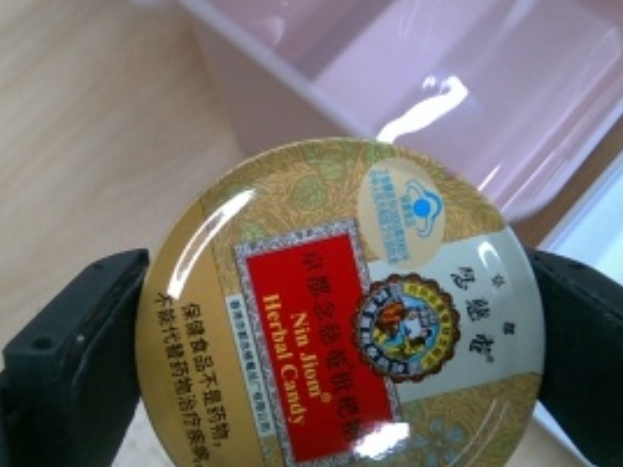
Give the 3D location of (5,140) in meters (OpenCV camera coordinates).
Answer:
(-0.186, -0.057, 0.294)

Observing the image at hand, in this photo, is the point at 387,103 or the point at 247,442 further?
the point at 387,103

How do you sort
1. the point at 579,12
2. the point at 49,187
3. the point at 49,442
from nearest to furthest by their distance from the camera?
1. the point at 49,442
2. the point at 49,187
3. the point at 579,12

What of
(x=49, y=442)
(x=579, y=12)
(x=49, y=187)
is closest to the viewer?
(x=49, y=442)

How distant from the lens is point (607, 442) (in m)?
0.074

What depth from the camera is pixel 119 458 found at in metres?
0.243

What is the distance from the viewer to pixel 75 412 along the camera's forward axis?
63 millimetres

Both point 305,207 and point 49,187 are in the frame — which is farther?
point 49,187

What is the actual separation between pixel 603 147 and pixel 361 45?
0.150m

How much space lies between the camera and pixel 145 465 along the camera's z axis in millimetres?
242

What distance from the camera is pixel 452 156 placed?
0.293m

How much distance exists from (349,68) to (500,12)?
0.330 ft

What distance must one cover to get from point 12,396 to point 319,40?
291mm

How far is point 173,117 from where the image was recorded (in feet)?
0.980

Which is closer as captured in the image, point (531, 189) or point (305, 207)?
point (305, 207)

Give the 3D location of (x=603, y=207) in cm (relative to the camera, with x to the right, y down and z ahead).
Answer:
(15.8, -1.4, 28.5)

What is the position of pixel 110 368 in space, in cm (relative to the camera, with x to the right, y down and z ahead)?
(-3.0, 2.0, 7.3)

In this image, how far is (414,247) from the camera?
8.1 centimetres

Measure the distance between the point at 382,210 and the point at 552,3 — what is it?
1.016 feet

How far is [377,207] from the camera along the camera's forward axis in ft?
0.266

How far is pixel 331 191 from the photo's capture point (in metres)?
0.081

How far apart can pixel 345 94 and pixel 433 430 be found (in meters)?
0.252

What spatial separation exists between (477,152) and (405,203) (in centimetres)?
23.0
